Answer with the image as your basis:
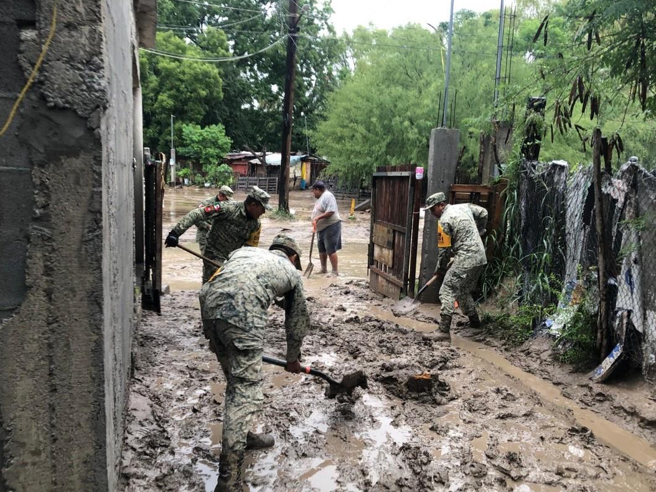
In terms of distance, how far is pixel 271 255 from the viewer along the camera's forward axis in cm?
350

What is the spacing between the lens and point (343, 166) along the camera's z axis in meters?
22.9

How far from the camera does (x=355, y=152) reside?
21961mm

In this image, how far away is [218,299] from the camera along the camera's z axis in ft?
10.6

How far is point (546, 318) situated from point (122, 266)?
441 cm

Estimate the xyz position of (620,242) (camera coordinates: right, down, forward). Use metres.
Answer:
(2.65, -0.03, 5.09)

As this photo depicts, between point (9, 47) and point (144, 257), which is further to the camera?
point (144, 257)

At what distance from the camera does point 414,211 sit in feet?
24.8

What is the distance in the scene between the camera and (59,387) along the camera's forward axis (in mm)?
2062

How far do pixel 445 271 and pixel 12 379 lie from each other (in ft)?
19.4

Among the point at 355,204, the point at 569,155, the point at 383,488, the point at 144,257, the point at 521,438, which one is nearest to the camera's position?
the point at 383,488

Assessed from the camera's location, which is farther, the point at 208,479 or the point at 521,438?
the point at 521,438

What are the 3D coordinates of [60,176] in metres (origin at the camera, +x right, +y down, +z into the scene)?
(-0.93, -0.24, 1.99)

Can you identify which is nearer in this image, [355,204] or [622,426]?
[622,426]

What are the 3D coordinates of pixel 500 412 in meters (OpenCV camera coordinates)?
(1.34, 1.29, 4.35)

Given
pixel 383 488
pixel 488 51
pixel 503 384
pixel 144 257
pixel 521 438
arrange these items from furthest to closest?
pixel 488 51, pixel 144 257, pixel 503 384, pixel 521 438, pixel 383 488

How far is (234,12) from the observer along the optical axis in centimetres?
3686

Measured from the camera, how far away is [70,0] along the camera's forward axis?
1.96 metres

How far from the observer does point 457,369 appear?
5.38m

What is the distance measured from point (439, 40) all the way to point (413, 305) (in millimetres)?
17519

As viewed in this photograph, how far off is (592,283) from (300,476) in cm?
344

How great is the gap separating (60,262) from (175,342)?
4.18 m

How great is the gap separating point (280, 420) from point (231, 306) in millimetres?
1357
